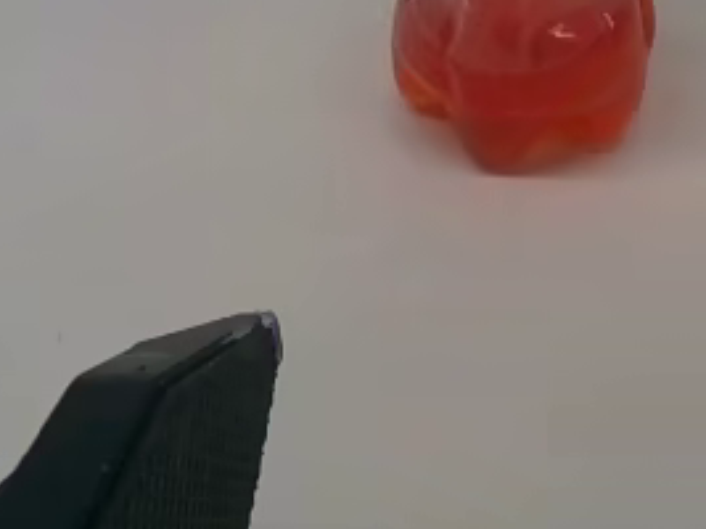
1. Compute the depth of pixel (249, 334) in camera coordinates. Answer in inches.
I'd say 3.9 inches.
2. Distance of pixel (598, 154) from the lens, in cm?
I'd say 22.7 centimetres.
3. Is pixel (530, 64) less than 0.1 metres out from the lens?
No.
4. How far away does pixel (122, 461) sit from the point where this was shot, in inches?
2.9 inches, roughly.
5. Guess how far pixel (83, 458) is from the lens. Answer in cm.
I'd say 7.3 centimetres.
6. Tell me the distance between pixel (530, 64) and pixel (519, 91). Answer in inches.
Roughly 0.2 inches in a straight line.
